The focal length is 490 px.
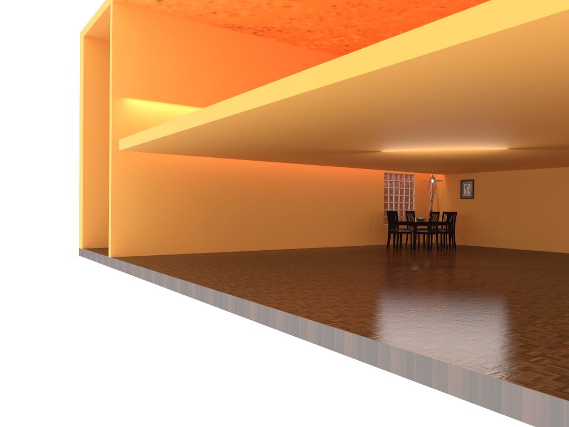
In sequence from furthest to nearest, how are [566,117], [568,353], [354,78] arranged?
1. [566,117]
2. [354,78]
3. [568,353]

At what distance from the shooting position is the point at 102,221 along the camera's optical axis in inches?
393

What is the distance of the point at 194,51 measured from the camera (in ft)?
29.2

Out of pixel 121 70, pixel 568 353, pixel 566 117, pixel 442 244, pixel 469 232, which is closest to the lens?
pixel 568 353

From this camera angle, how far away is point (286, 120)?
16.2 feet

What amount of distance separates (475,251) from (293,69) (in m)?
5.25

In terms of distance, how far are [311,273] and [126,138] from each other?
3487mm

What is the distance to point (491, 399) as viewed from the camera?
8.07 feet

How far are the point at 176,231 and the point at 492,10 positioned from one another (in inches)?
278

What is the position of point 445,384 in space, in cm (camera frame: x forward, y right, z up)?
(269, 88, -93)

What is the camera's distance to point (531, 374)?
2.50m

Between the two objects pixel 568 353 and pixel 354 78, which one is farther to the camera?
pixel 354 78

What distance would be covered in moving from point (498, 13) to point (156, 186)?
693 cm

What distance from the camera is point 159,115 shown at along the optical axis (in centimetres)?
854

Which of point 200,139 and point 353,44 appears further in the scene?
point 353,44

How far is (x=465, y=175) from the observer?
11.8 m

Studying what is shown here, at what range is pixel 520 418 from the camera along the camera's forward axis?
234cm

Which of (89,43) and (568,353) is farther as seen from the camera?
(89,43)

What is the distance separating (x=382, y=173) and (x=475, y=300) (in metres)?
7.33

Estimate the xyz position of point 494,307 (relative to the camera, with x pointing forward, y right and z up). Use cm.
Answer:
(424, 180, -81)

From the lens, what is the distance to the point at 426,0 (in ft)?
25.9

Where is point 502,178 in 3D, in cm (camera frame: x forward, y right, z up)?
(1099, 486, 77)

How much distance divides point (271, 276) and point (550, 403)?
4021 millimetres
